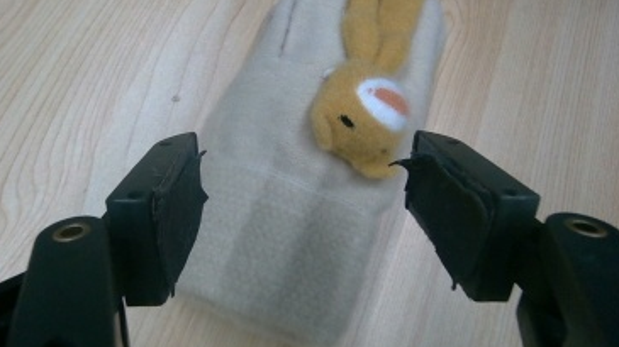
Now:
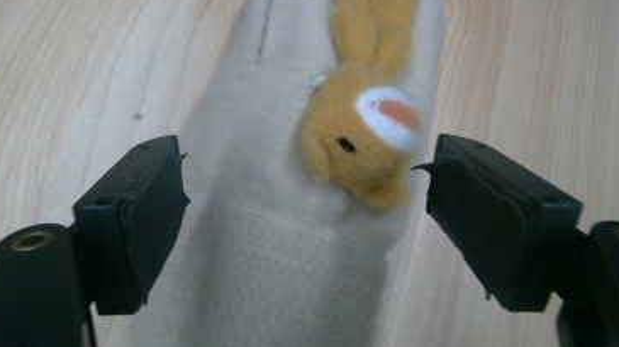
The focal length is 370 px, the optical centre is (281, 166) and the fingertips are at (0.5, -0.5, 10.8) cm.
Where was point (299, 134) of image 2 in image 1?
[310, 112]
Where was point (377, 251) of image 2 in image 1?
[368, 212]
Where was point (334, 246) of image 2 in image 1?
[333, 204]
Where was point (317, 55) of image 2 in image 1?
[329, 52]
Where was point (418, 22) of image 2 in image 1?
[418, 31]
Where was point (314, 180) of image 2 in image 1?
[319, 149]
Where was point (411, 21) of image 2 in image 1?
[412, 29]
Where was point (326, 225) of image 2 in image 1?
[327, 188]
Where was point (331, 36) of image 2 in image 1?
[341, 37]
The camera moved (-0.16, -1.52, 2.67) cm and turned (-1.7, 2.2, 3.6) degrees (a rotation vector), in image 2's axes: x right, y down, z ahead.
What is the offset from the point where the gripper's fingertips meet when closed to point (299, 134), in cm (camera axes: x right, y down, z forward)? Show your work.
Match in image 1: (310, 112)
Lens distortion: small
Corrected for the turn = (310, 112) rotated by (1.7, -2.2, -3.6) degrees = (292, 100)
Shift in y = 100 − 134 = -34 px
Pixels from centre = 100 − 166 = -66 px
Depth = (focal length × move down − pixels from centre × move ahead) ÷ shift = (370 × (-1.52) − (-66) × 2.67) ÷ (-34) = (-562.4 − (-176.22)) ÷ (-34) = -386.18 ÷ (-34) = 11.4 cm
Right of the camera = (x − centre x) × depth ÷ focal length = (299 − 281) × 11.4 ÷ 370 = 0.6 cm
Down from the camera = (y − centre y) × depth ÷ focal length = (134 − 166) × 11.4 ÷ 370 = -1.0 cm
Offset = (right, down, depth) − fingertips = (0.6, -1.0, 11.4) − (0.5, -0.5, 10.8) = (0.1, -0.5, 0.6) cm
Between the fingers? maybe
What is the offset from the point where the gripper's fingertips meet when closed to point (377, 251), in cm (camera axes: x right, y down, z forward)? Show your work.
Match in image 1: (368, 212)
Lens distortion: small
Corrected for the turn = (368, 212) rotated by (1.7, -2.2, -3.6) degrees = (355, 196)
Shift in y = 196 − 251 = -55 px
Pixels from centre = 196 − 166 = 30 px
Depth = (focal length × move down − pixels from centre × move ahead) ÷ shift = (370 × (-1.52) − 30 × 2.67) ÷ (-55) = (-562.4 − 80.1) ÷ (-55) = -642.5 ÷ (-55) = 11.7 cm
Right of the camera = (x − centre x) × depth ÷ focal length = (377 − 281) × 11.7 ÷ 370 = 3.0 cm
Down from the camera = (y − centre y) × depth ÷ focal length = (251 − 166) × 11.7 ÷ 370 = 2.7 cm
Offset = (right, down, depth) − fingertips = (3.0, 2.7, 11.7) − (0.5, -0.5, 10.8) = (2.5, 3.2, 0.9) cm
Between the fingers? no
